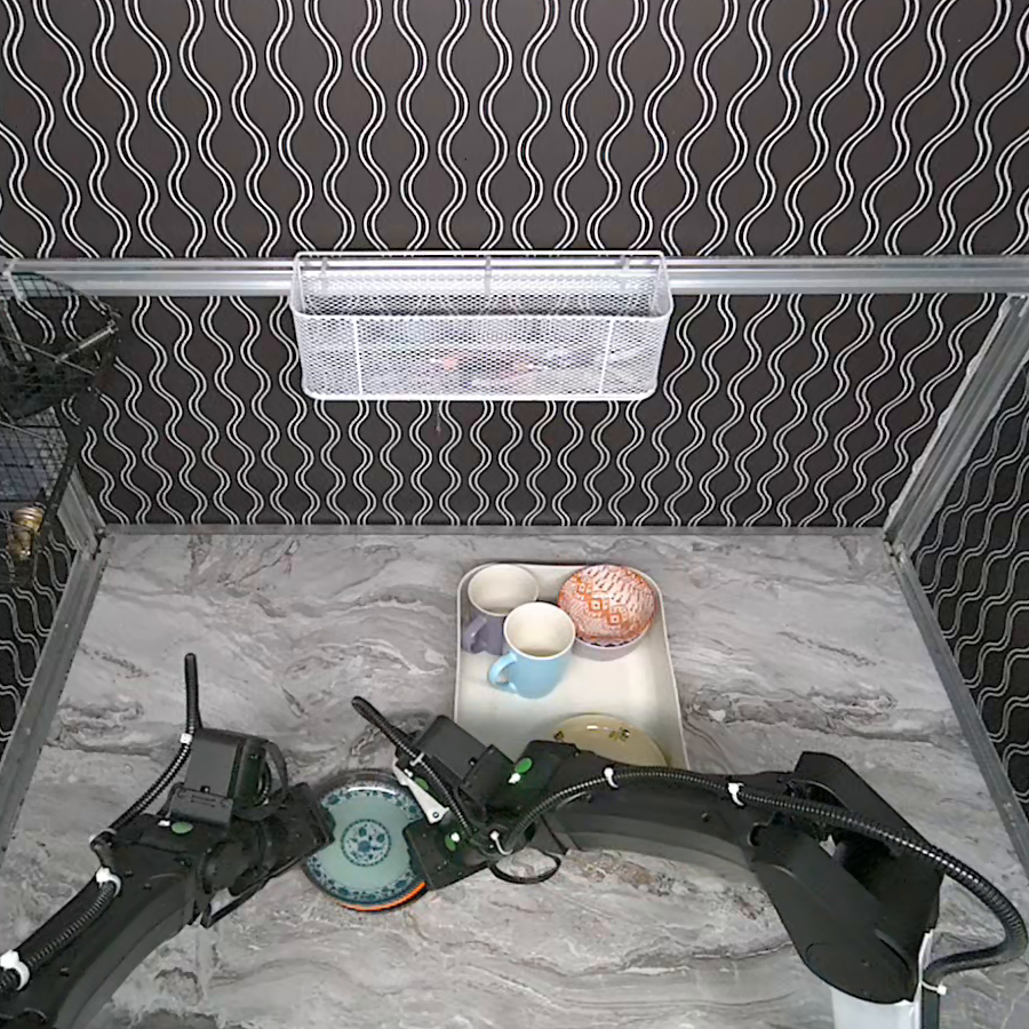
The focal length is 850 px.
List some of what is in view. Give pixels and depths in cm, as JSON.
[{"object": "orange patterned bowl", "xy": [606, 604], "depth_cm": 108.6}, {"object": "lavender mug", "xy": [495, 591], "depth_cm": 107.8}]
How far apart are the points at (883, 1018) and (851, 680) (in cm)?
59.0
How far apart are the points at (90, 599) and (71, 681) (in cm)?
14.1
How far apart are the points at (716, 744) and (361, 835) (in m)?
0.43
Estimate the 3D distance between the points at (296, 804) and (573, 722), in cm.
34.6
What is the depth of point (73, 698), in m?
1.05
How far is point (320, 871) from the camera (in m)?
0.89
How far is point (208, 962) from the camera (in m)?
0.86
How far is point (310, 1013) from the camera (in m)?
0.82
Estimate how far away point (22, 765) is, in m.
1.04
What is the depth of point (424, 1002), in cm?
83.1
